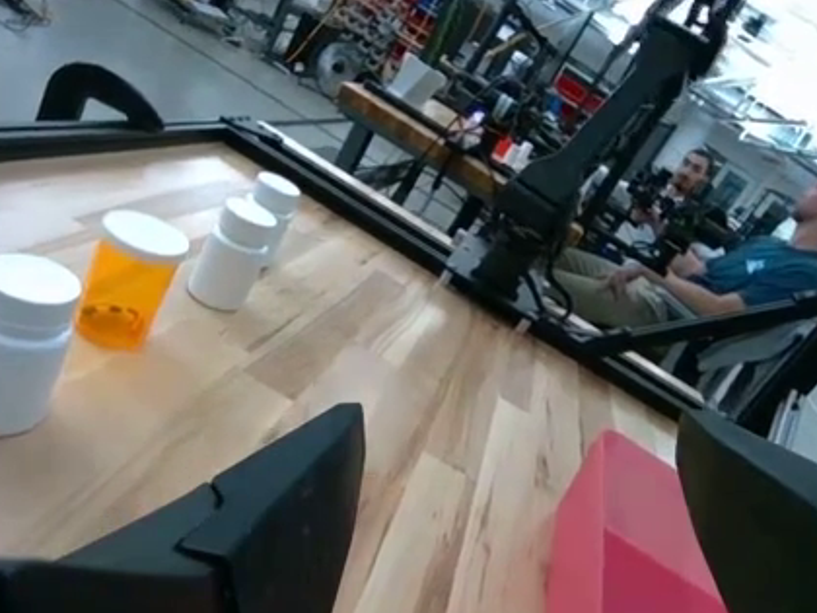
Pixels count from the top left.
Which direction and how far sideways to align the fingertips with the white bottle at (12,339)? 19.2 cm left
The white cap at (146,238) sideways from the fingers: how far? 18.6 cm left
How far forward is the white bottle at (12,339), measured from the fingertips along where the gripper points? 13.3 cm
If the gripper moves 10 cm in the direction it points, is it still short of the white cap at (146,238), or not? Yes or no? yes
